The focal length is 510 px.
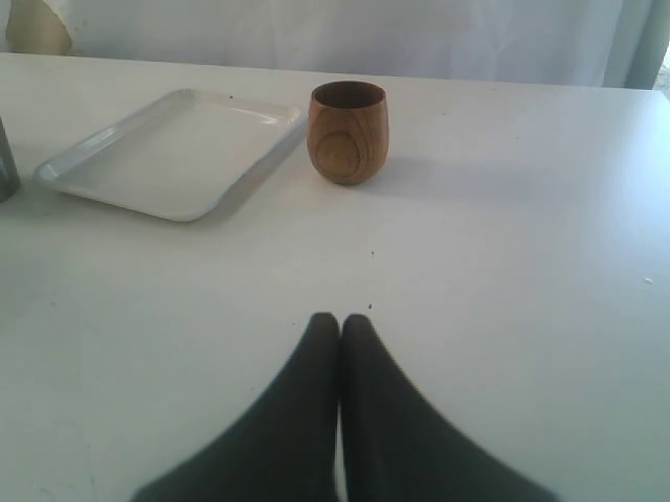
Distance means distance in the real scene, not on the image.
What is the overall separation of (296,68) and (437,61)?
208 millimetres

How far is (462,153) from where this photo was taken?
0.53m

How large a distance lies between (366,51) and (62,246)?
511 mm

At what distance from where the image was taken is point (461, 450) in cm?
6.9

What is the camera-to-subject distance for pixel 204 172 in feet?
1.66

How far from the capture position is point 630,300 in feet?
1.16

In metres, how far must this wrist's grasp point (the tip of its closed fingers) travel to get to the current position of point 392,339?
0.21

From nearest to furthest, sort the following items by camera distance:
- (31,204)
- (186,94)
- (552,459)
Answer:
(552,459)
(31,204)
(186,94)

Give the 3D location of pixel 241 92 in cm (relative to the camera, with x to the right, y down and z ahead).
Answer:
(-12.1, -17.6, 68.0)

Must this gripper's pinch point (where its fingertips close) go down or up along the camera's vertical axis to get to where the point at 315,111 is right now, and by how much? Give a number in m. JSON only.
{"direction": "up", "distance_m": 0.134}

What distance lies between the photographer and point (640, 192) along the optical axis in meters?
0.47

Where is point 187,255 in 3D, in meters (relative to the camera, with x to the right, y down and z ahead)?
(-0.113, 0.022, 0.400)

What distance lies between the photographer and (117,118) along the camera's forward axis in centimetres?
61.4

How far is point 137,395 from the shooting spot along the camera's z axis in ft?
0.97

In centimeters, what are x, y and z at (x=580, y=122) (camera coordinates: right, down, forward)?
(27.8, -11.7, 58.7)

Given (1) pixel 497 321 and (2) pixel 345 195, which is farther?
(2) pixel 345 195

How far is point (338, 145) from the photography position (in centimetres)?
45.0

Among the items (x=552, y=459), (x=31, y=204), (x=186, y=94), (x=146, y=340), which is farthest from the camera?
(x=186, y=94)

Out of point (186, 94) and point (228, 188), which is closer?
point (228, 188)

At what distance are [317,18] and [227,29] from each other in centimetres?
13.7

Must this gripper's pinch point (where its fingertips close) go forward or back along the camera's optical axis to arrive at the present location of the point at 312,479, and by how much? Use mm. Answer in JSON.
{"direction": "back", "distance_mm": 61}

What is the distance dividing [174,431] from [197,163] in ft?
0.99

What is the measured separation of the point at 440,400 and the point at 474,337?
5.5cm

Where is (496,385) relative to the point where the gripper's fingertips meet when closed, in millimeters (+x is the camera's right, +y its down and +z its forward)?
(92, 57, 178)

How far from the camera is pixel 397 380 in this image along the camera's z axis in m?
0.09

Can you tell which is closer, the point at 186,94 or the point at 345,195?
the point at 345,195

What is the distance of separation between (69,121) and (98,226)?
0.24m
